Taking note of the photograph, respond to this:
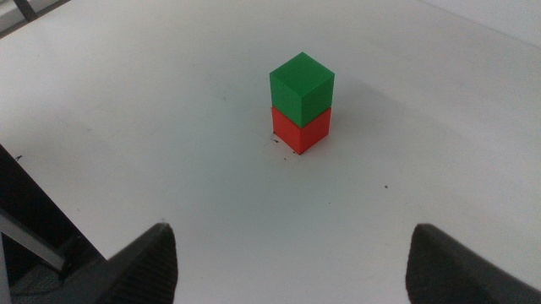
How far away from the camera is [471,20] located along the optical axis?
58.8 cm

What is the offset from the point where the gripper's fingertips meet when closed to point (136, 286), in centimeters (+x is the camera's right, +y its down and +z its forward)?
(-3.7, -0.1, -3.1)

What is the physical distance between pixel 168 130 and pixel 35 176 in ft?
0.56

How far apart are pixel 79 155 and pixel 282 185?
26.3cm

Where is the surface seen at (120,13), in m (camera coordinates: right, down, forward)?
(-0.251, -0.231, 0.642)

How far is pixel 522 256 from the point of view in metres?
0.39

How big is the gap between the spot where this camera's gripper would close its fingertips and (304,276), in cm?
28.6

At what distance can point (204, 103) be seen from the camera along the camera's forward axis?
0.52 metres

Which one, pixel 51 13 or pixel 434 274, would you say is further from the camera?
pixel 51 13

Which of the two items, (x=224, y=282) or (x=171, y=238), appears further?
(x=224, y=282)

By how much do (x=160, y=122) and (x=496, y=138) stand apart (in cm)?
42.4

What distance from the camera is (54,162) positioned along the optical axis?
1.591ft

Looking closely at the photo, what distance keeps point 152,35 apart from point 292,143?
0.31 meters

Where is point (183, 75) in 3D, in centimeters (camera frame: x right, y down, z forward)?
(-12.5, -10.9, 55.2)

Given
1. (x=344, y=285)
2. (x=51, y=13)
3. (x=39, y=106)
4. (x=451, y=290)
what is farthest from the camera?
(x=51, y=13)

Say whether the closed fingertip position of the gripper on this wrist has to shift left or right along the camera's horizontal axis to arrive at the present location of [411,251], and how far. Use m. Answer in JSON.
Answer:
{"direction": "right", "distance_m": 0.036}

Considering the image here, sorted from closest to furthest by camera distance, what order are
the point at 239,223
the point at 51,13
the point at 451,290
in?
the point at 451,290 → the point at 239,223 → the point at 51,13

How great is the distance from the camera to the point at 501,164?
0.45 metres

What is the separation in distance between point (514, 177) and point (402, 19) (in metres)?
0.29

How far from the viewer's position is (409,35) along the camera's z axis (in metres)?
0.57

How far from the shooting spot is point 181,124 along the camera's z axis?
503 millimetres

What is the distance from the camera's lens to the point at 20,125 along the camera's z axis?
1.714 feet

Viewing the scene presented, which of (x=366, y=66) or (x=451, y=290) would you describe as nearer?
(x=451, y=290)

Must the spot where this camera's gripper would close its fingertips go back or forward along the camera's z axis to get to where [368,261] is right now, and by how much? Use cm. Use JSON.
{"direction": "forward", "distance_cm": 27.2}

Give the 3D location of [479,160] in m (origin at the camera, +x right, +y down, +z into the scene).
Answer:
(0.245, 0.011, 0.451)

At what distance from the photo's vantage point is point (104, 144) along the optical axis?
494 mm

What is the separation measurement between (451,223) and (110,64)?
50.8 cm
